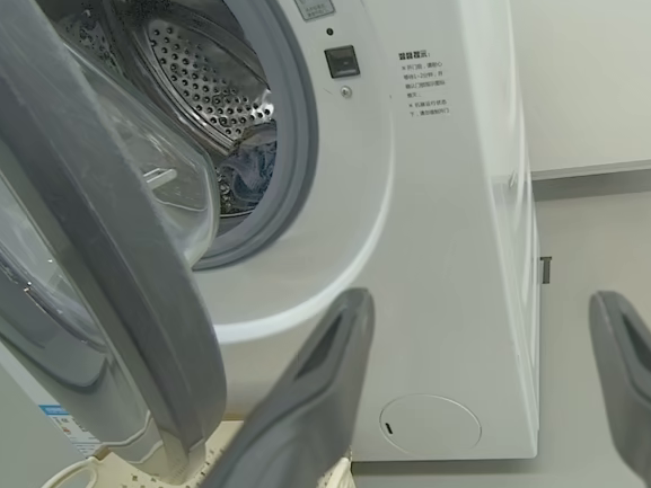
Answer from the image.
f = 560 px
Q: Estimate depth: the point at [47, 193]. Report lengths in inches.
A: It's roughly 9.2 in from the lens.
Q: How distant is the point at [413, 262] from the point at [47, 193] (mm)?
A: approx 309 mm
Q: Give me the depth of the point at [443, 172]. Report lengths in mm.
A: Looks like 432 mm.
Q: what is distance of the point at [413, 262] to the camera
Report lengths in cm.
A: It's 48.4 cm away.
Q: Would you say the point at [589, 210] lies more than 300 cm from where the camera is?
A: nope
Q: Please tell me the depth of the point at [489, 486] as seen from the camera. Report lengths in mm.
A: The camera is 616 mm from the point at [489, 486].
